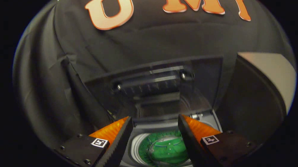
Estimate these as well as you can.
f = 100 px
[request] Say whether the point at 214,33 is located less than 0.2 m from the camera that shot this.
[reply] No.
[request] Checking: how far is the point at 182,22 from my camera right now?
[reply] Somewhere near 0.366 m.
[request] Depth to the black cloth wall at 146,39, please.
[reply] Approximately 0.461 m.
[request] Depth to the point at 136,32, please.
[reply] Around 0.435 m.
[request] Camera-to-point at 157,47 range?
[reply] Its depth is about 0.485 m.
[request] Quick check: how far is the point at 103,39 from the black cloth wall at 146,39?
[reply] My estimate is 0.265 m.
